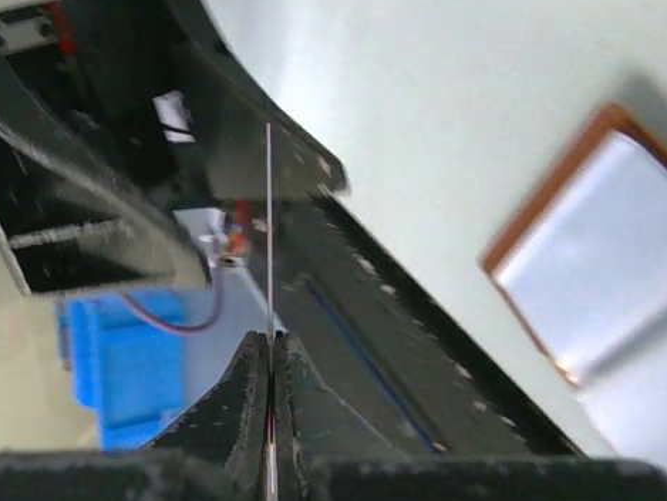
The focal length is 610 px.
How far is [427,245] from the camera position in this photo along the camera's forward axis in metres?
0.365

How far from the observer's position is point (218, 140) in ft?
0.867

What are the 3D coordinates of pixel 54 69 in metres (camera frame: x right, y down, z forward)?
(-0.110, -0.071, 0.233)

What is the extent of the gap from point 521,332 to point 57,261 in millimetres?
220

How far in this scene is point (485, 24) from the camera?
31.3 cm

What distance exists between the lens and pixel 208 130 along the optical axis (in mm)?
266

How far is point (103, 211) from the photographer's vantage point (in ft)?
0.630

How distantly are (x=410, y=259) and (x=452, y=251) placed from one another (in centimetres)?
3.8

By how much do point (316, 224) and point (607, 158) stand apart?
242 mm

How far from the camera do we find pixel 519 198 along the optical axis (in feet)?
1.003

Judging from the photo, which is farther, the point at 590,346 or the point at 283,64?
the point at 283,64

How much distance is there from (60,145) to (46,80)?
60 mm

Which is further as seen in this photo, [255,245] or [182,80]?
[255,245]

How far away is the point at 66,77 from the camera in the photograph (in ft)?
0.780

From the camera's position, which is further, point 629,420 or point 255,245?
point 255,245

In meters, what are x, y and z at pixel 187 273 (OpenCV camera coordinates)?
(-0.046, 0.007, 0.187)

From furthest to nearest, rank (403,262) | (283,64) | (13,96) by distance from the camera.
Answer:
(283,64), (403,262), (13,96)

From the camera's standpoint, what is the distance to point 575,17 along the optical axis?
272 mm

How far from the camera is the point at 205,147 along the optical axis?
272 millimetres

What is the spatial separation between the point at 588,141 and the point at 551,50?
4.8 cm

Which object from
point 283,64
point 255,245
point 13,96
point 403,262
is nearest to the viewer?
point 13,96

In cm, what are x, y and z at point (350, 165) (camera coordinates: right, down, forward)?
(1.0, -5.7, 42.2)

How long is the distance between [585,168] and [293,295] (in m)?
0.279
